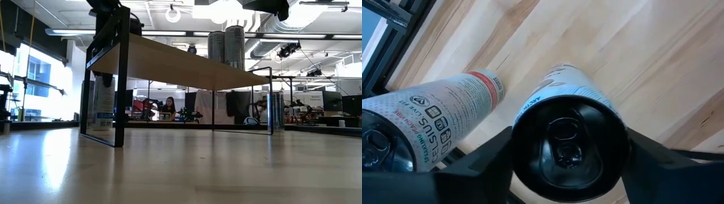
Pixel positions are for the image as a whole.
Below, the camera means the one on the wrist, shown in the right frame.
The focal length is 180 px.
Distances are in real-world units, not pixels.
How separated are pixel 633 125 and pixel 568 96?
18.9 cm

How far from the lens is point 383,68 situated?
24.1 cm

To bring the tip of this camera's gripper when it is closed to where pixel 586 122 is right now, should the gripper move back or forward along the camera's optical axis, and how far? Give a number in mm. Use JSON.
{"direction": "back", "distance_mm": 25}

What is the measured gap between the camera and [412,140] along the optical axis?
0.095m

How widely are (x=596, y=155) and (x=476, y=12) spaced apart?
0.705 ft

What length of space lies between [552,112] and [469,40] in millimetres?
191

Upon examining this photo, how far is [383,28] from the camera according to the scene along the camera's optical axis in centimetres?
22.1

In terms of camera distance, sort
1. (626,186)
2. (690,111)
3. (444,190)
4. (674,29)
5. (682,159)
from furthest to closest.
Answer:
(690,111), (674,29), (626,186), (682,159), (444,190)

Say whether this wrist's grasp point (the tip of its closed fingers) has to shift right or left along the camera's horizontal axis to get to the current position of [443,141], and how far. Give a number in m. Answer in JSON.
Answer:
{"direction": "left", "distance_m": 0.074}

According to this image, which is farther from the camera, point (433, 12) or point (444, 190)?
point (433, 12)

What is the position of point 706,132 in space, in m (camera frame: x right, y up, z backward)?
(0.202, -0.037, -0.226)

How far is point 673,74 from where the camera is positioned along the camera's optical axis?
211 millimetres

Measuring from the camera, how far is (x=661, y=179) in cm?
6.3

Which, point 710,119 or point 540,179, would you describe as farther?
point 710,119

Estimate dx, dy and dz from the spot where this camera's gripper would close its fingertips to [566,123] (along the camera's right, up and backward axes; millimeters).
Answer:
(0, 10, 23)

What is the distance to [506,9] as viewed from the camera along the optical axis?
213 millimetres

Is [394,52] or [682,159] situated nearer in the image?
[682,159]

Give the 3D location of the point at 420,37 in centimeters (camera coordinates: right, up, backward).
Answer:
(-15.9, 8.5, -23.4)

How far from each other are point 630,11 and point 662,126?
0.475ft

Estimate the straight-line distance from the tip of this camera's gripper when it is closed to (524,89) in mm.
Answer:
138

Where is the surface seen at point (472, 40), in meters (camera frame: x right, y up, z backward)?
(-0.089, 0.078, -0.228)

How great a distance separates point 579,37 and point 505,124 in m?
0.148

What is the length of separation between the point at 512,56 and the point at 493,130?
0.106m

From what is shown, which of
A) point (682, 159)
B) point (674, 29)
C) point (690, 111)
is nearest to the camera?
point (682, 159)

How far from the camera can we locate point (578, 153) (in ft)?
0.287

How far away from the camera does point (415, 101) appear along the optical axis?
0.111m

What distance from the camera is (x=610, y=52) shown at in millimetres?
213
